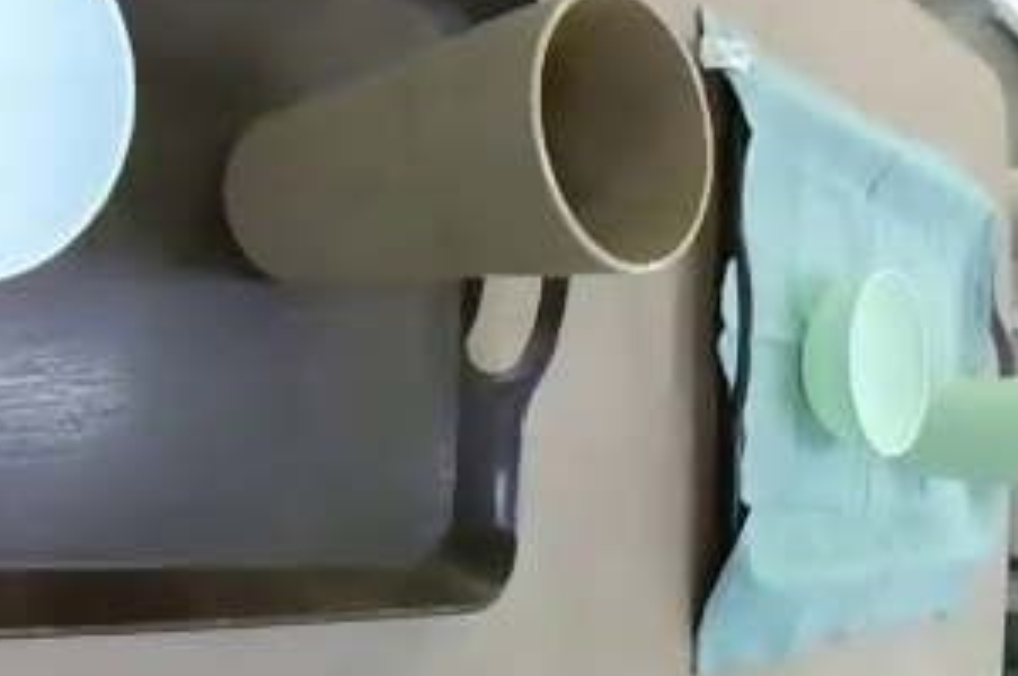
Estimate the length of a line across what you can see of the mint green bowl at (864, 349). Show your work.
Actual size: about 11.0 cm
Edges: (865, 275), (865, 447)
Apparent size = 447 - 275 = 172 px
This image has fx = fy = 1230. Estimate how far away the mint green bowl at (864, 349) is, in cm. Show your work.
Depth = focal length * actual size / apparent size = 1230 * 11.0 / 172 = 78.7 cm
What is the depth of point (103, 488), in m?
0.416
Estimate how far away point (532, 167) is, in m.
0.337
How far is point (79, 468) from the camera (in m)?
0.406
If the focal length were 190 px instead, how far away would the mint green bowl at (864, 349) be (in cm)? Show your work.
Depth = focal length * actual size / apparent size = 190 * 11.0 / 172 = 12.2 cm
